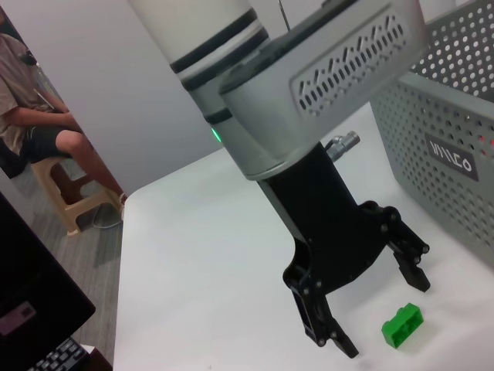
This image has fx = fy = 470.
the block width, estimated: 2 cm
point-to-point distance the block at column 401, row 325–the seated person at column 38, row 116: 215 cm
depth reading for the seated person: 215 cm
